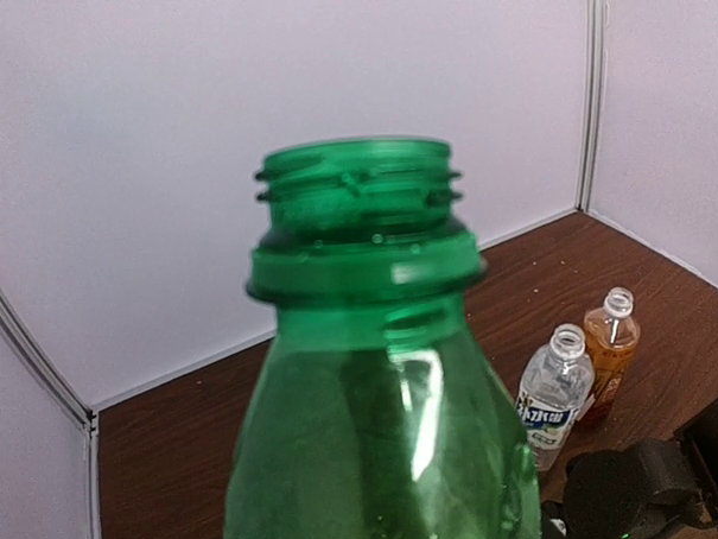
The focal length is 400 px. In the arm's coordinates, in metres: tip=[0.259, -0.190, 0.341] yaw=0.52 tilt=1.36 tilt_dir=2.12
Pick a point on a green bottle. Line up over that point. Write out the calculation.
Green bottle: pixel (383, 456)
Where the gripper would land: (394, 504)
Gap right in the image ~ 0.004 m
Gap up in the image ~ -0.016 m, after correcting for the viewing angle (in raw pixels, the point is above the landing spot)
Image right, in the arm's axes = (cos(yaw), sin(yaw)) = (cos(0.52), sin(0.52)) = (0.868, 0.497)
Image up, in the arm's axes = (-sin(yaw), cos(yaw)) = (-0.497, 0.868)
Move = gap right * image right + gap up * image up = 0.004 * (0.868, 0.497) + (-0.016) * (-0.497, 0.868) = (0.011, -0.012) m
Target = tip + move = (0.259, -0.190) + (0.011, -0.012) = (0.270, -0.202) m
Length of the move = sqrt(0.011**2 + (-0.012)**2) = 0.016 m
Lined up before the move (within 0.02 m)? 0.016 < 0.02, so yes
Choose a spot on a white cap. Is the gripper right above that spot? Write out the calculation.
White cap: pixel (618, 303)
Where the gripper would land: (394, 504)
Gap right in the image ~ 0.218 m
Gap up in the image ~ 0.251 m
Image right, in the arm's axes = (cos(yaw), sin(yaw)) = (cos(0.52), sin(0.52)) = (0.868, 0.497)
Image up, in the arm's axes = (-sin(yaw), cos(yaw)) = (-0.497, 0.868)
Move = gap right * image right + gap up * image up = 0.218 * (0.868, 0.497) + 0.251 * (-0.497, 0.868) = (0.064, 0.326) m
Target = tip + move = (0.259, -0.190) + (0.064, 0.326) = (0.323, 0.136) m
Length of the move = sqrt(0.064**2 + 0.326**2) = 0.332 m
Lined up (within 0.02 m)? 0.332 >= 0.02, so no
